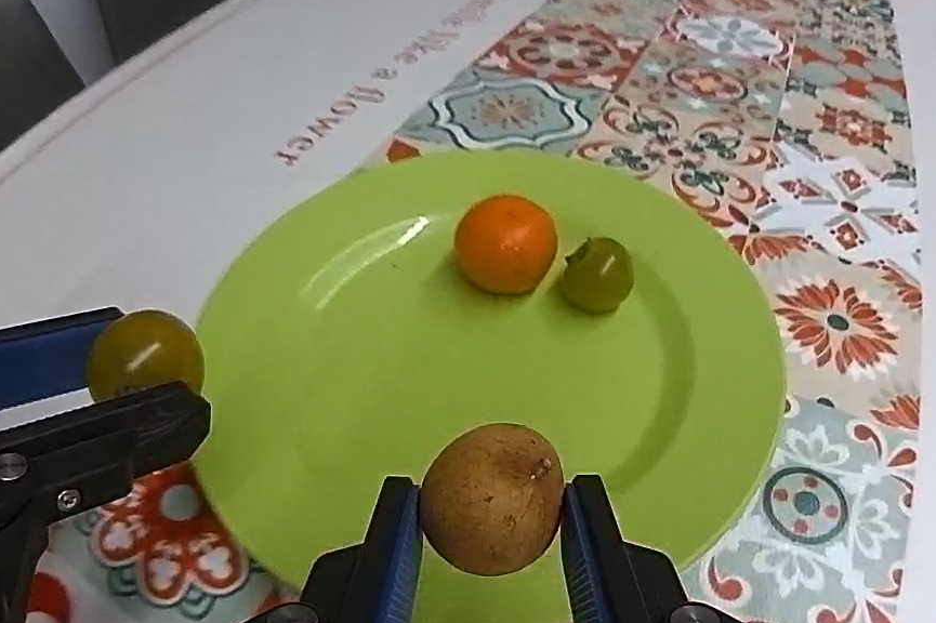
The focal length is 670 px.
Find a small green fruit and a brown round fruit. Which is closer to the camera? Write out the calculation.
Small green fruit: pixel (598, 275), depth ≈ 24.8 cm
Brown round fruit: pixel (493, 496), depth ≈ 10.8 cm
Depths: 10.8 < 24.8
Closer to the camera: brown round fruit
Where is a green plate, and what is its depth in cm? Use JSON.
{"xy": [331, 350], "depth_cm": 25.4}
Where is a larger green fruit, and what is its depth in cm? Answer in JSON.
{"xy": [144, 354], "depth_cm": 13.1}
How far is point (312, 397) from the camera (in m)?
0.24
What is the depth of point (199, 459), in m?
0.20
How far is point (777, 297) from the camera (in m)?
0.27
